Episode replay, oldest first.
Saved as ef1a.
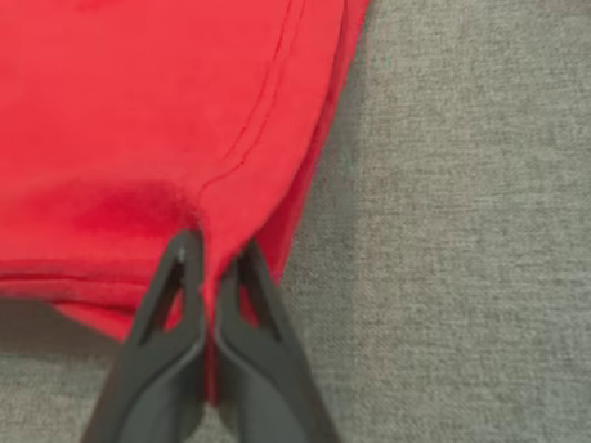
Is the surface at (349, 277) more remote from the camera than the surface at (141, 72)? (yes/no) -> no
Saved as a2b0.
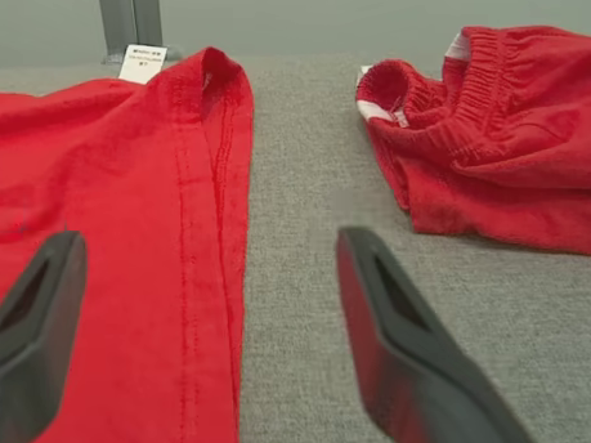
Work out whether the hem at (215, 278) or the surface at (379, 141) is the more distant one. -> the surface at (379, 141)
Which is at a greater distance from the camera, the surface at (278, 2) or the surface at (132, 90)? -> the surface at (278, 2)
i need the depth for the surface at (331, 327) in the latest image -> 23.7 cm
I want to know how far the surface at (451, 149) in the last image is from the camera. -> 26.7 cm
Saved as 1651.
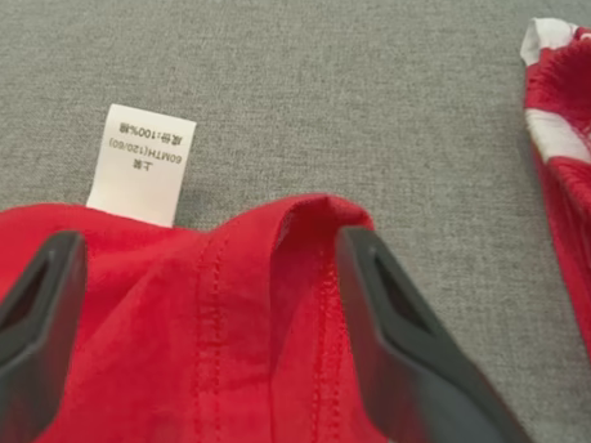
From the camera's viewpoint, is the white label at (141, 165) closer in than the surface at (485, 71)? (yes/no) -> yes
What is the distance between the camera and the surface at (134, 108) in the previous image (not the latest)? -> 32.1 cm
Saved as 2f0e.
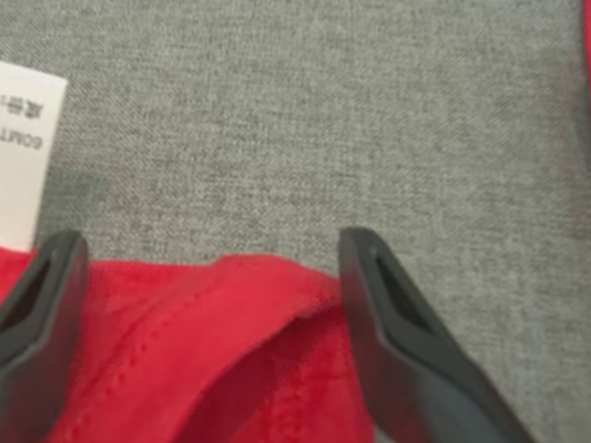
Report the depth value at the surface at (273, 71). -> 14.0 cm
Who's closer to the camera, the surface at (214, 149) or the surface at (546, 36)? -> the surface at (214, 149)
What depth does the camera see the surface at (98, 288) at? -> 10.5 cm
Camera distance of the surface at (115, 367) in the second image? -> 21.0 cm
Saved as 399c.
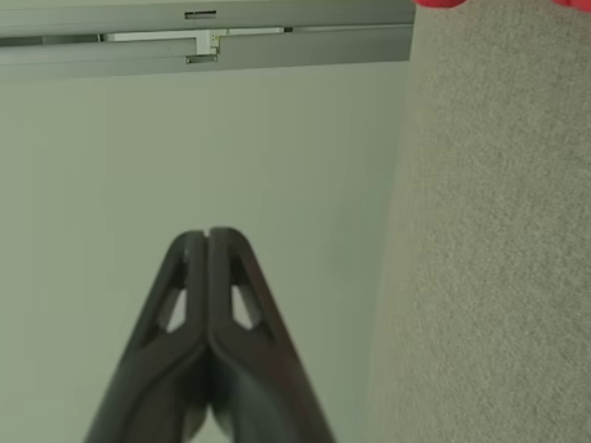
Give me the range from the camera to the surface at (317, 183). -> 67.4 cm
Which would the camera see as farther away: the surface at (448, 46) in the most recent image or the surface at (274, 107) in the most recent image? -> the surface at (274, 107) in the most recent image
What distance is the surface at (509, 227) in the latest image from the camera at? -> 23.4 cm
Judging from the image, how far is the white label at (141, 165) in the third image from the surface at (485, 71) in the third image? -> 13.3 cm
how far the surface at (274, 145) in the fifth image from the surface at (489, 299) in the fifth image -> 41.6 cm
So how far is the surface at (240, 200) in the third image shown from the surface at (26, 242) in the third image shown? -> 6.4 cm
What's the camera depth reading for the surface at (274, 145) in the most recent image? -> 64.1 cm
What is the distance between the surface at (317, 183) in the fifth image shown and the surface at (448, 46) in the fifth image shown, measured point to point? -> 40.0 cm
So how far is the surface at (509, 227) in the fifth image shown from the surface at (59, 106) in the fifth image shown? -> 45.8 cm
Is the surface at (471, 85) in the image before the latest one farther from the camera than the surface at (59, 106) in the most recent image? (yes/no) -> no
